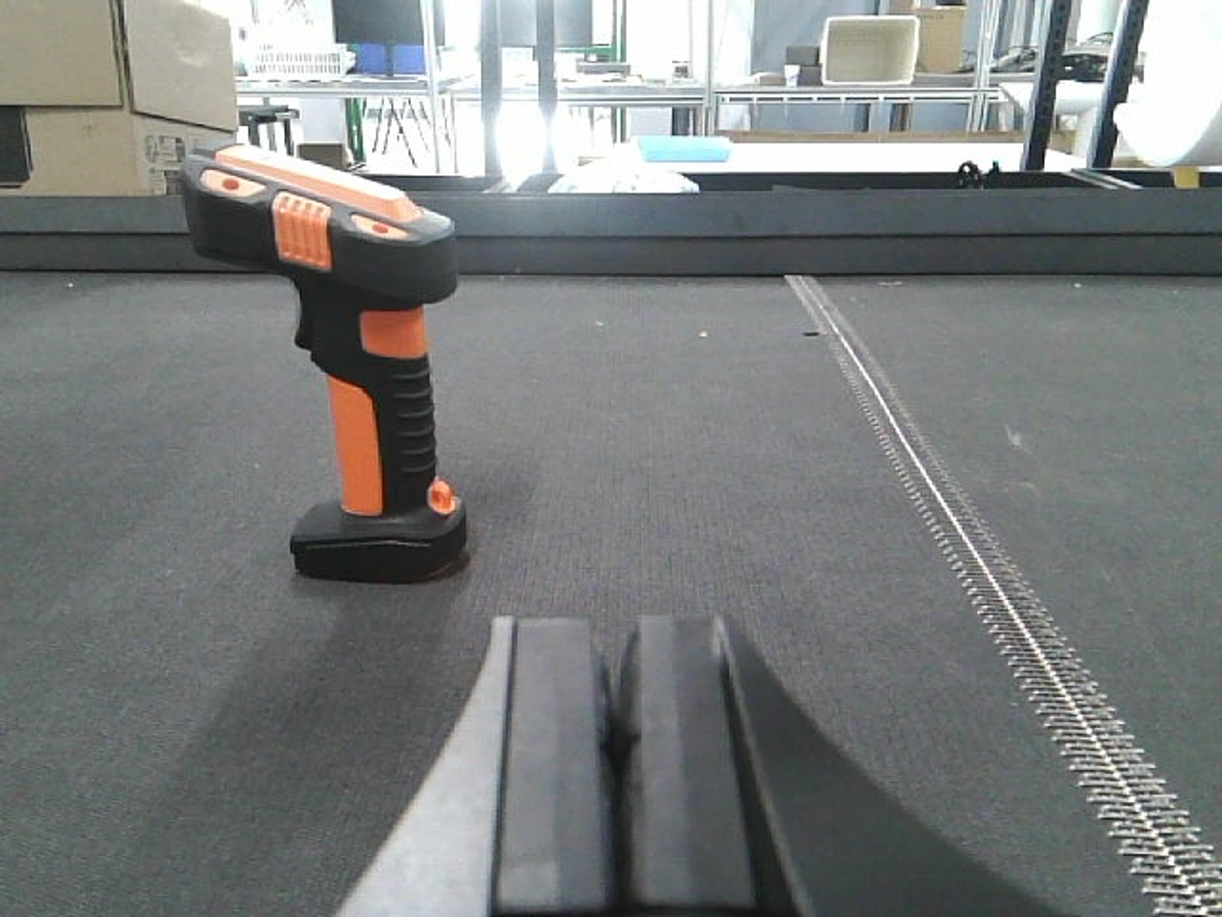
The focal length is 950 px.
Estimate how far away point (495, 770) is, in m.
0.09
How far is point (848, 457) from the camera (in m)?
0.56
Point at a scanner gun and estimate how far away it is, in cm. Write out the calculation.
Position in the image: (354, 365)
Edge pixels: (299, 159), (432, 578)
Size in pixels = √((432 - 299)² + (578 - 159)²) = 440 px
True size ≈ 18.9 cm
Depth = focal length × true size / size in pixels = 950 × 18.9 / 440 = 40.8 cm
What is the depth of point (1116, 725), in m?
0.34
